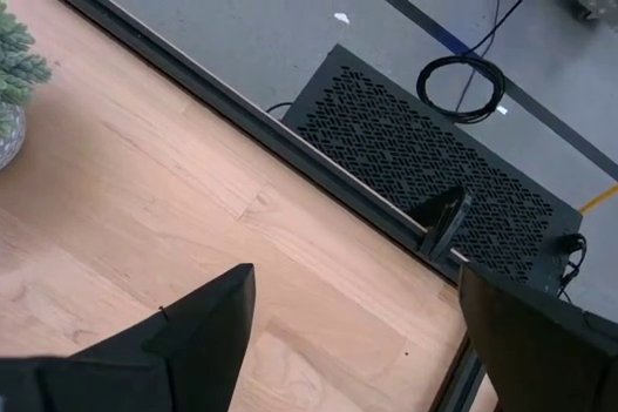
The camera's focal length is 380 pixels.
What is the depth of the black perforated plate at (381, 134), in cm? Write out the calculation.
True span ~ 58.9 cm
Opposite edges: (308, 84), (564, 264)
Apparent span = sqrt((564 - 308)**2 + (264 - 84)**2) = 313 px
Depth = focal length * true span / apparent span = 380 * 58.9 / 313 = 71.5 cm
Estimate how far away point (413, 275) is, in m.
0.35
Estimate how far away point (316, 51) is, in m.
1.36
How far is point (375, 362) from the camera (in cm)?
33.0
